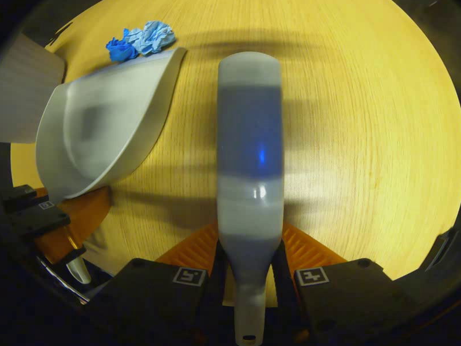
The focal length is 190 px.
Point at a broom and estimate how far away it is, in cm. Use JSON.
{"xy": [250, 146], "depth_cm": 9.3}
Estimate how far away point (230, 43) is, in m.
0.144
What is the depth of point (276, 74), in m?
0.094
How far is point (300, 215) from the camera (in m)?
0.139
